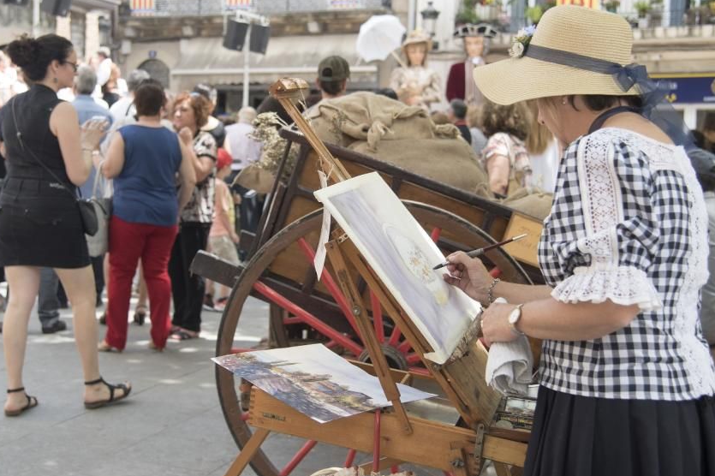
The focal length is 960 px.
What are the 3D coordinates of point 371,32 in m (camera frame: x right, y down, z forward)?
(0.17, -2.57, 11.90)

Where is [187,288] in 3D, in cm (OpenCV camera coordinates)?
(-122, 37, 691)

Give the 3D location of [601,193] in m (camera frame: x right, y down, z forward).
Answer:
(0.50, -0.09, 1.97)

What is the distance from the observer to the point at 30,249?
4.59m

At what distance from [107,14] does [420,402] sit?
24.5m

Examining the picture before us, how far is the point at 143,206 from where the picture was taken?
5.98m

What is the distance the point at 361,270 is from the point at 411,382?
1.10 meters

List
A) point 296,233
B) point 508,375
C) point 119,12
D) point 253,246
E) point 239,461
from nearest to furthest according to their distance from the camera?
point 508,375 → point 239,461 → point 296,233 → point 253,246 → point 119,12

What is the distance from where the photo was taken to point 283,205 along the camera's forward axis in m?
3.87

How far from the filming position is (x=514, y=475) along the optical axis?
2.98m

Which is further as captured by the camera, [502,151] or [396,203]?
[502,151]

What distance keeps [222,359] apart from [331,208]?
0.74 meters

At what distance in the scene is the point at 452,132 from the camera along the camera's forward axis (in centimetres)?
426

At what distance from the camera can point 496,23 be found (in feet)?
70.6

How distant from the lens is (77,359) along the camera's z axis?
239 inches

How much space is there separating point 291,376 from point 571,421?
91 cm

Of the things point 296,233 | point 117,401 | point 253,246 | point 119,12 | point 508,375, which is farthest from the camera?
point 119,12

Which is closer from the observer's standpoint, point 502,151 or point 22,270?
point 22,270

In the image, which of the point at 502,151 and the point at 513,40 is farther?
the point at 502,151

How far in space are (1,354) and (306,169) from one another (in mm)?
3283

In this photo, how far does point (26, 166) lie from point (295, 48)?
20179mm

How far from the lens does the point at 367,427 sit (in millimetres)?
2667

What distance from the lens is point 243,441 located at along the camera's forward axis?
3588 millimetres
